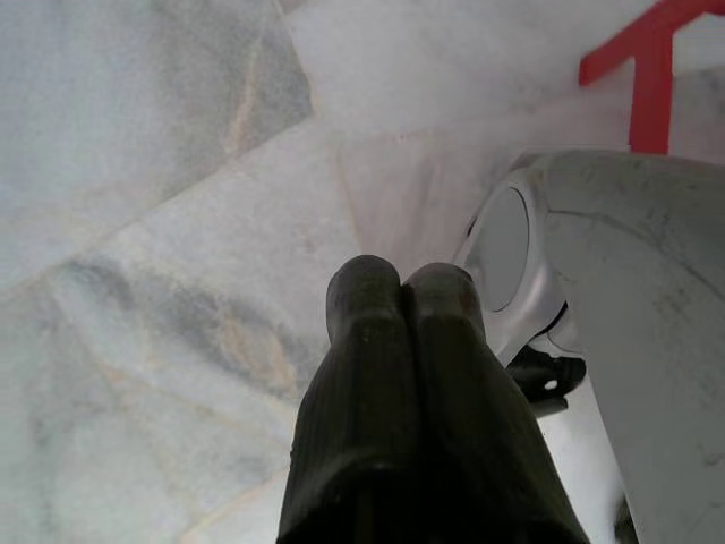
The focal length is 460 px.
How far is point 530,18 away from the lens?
1.790ft

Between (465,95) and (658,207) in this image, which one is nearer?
(658,207)

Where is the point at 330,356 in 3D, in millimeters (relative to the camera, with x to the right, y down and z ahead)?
(-6, 14, 75)

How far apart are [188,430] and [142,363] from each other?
8.8cm

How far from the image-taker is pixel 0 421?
485 mm

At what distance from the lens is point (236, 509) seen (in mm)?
487

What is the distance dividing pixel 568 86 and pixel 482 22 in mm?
127

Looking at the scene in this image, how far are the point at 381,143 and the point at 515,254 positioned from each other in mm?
308

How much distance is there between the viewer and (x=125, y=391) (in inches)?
19.44

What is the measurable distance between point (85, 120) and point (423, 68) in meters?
0.39

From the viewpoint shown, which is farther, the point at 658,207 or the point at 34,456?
the point at 34,456

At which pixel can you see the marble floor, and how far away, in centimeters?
(148,170), 51.6 centimeters

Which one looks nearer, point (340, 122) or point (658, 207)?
point (658, 207)

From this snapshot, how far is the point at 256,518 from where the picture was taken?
0.49 m

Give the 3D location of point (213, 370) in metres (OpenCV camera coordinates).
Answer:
(-0.166, 0.108, 0.500)

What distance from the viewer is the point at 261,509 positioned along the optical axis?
19.22 inches

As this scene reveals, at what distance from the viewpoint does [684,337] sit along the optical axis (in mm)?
122

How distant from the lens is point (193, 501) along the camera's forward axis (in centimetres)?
48.6
